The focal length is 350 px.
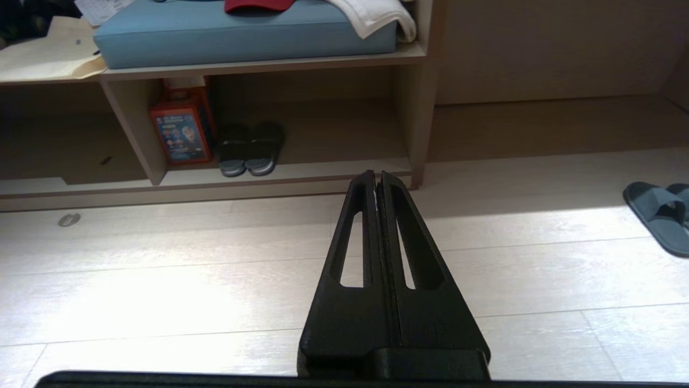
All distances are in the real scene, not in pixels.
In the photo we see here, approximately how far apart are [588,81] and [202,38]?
150.5 cm

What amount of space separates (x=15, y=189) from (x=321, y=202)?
0.952 metres

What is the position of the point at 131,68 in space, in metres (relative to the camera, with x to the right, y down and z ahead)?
(-0.523, -0.311, 0.845)

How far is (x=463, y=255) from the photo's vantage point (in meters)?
0.932

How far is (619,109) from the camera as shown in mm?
1431

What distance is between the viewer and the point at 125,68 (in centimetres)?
84.4

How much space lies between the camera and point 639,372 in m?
0.693

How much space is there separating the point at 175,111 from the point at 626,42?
1672 millimetres

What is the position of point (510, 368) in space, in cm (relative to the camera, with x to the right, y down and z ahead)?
(33.7, 35.4, 71.2)

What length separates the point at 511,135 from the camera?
132.6 cm

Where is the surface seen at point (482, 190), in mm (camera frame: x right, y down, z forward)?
(433, -18, 1115)

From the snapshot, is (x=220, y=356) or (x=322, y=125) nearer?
(x=220, y=356)

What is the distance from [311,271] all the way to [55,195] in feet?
2.768

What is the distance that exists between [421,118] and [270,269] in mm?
576

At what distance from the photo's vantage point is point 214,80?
52.12 inches

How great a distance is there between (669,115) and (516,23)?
2.412ft

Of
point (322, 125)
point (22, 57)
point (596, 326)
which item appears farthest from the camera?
point (322, 125)

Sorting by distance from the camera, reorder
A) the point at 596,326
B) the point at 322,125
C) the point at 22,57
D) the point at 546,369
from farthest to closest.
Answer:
1. the point at 322,125
2. the point at 22,57
3. the point at 596,326
4. the point at 546,369

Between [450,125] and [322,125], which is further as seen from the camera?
[450,125]

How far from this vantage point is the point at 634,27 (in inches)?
52.35

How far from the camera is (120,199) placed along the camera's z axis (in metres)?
1.086

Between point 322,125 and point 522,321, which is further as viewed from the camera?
point 322,125

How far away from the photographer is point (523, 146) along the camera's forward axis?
1.273 metres
